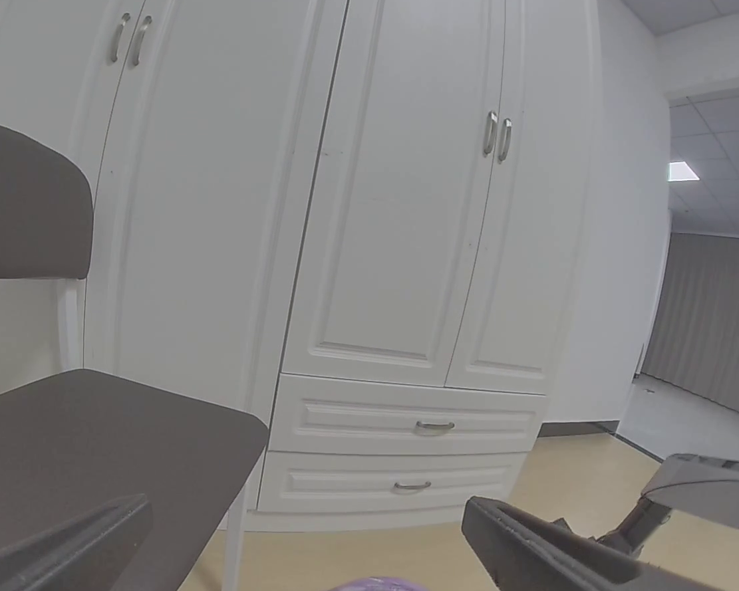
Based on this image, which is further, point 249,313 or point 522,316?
point 522,316

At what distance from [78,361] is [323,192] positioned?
1.823ft

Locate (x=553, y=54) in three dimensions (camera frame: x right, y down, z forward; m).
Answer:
(0.533, -0.669, 0.824)

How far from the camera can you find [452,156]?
2.451ft

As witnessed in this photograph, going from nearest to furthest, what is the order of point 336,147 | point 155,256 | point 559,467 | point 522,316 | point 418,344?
point 155,256, point 336,147, point 418,344, point 522,316, point 559,467

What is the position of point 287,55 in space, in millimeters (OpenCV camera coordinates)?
(-140, -472, 591)

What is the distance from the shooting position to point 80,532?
48mm

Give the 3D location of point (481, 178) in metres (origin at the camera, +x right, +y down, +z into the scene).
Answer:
(0.260, -0.269, 0.781)

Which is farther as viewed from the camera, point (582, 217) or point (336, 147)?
point (582, 217)

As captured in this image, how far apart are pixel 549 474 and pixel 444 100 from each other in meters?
1.529

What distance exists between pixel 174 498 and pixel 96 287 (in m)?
0.467

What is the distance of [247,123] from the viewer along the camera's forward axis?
1.911 ft

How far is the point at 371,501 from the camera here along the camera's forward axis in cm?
80.2

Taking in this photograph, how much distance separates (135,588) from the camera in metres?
0.147

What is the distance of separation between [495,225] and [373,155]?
1.103 feet

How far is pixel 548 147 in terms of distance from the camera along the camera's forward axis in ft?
2.775

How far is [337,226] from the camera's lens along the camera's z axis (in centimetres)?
67.4

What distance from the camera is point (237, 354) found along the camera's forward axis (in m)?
0.631

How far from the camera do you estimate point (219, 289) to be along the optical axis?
604mm

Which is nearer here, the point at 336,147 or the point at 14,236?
the point at 14,236

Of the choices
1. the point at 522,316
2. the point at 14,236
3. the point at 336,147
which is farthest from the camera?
the point at 522,316

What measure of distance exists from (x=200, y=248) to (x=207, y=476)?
0.419 m

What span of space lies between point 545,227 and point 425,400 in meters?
0.539
